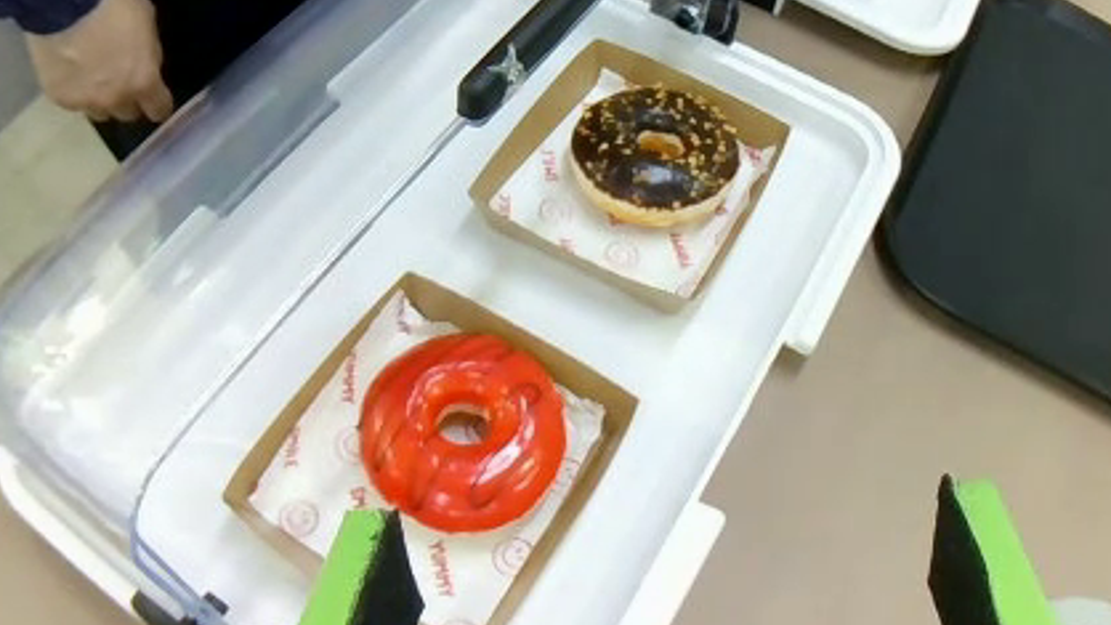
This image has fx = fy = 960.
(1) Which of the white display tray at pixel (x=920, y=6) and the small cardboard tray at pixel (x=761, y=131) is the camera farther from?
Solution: I think the white display tray.
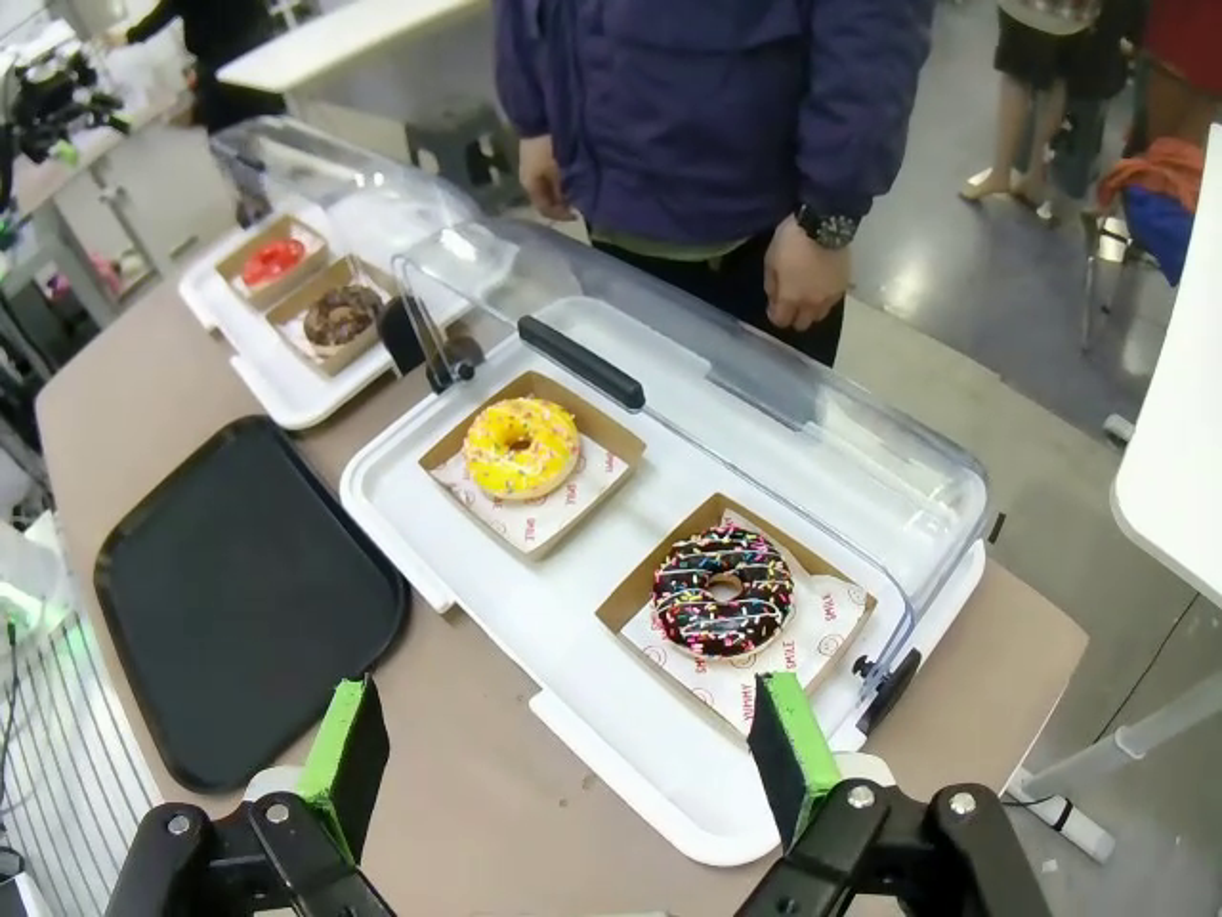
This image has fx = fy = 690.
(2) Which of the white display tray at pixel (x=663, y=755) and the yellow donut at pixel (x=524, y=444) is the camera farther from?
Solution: I think the yellow donut.
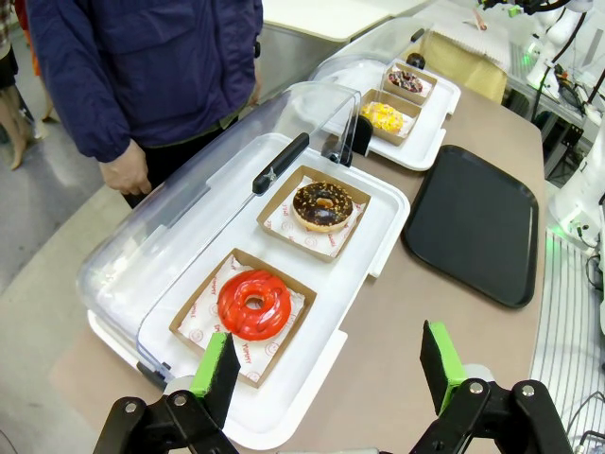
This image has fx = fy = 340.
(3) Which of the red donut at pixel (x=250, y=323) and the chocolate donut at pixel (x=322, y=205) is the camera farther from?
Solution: I think the chocolate donut.
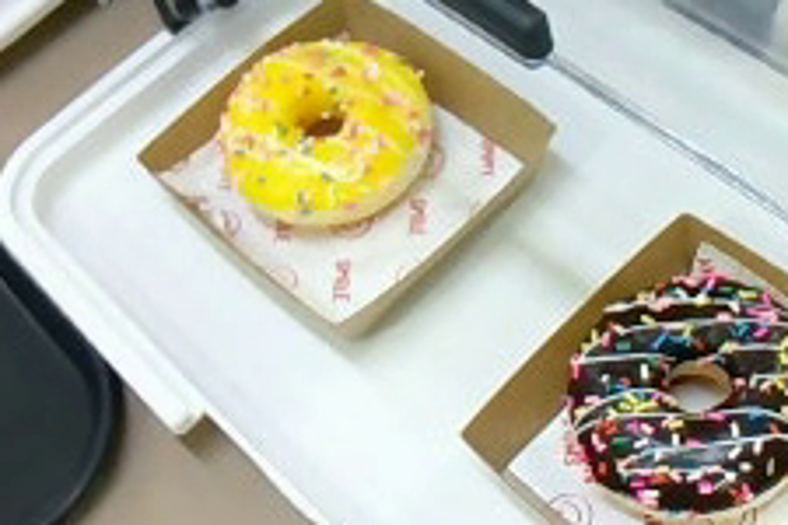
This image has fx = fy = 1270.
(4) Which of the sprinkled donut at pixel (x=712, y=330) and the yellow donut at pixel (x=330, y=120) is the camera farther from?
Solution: I think the yellow donut.
